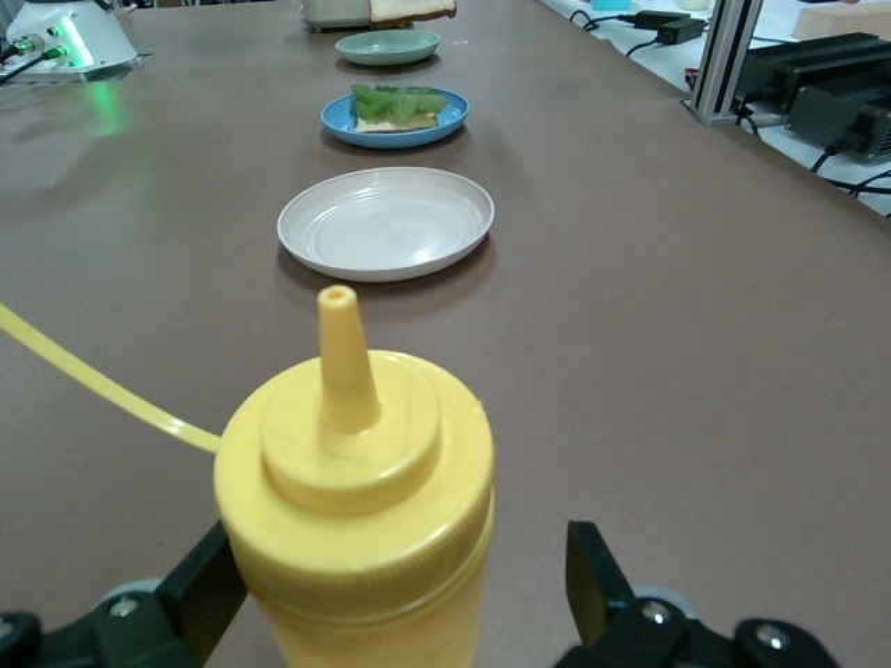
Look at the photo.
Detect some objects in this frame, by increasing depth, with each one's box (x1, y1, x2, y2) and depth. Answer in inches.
- white plate: [277, 167, 494, 283], 20.4 in
- bread slice: [355, 114, 439, 134], 27.0 in
- green lettuce: [351, 85, 447, 122], 27.8 in
- blue plate: [322, 89, 469, 149], 28.7 in
- green plate: [336, 29, 440, 65], 40.8 in
- black power adapter: [656, 17, 706, 45], 43.2 in

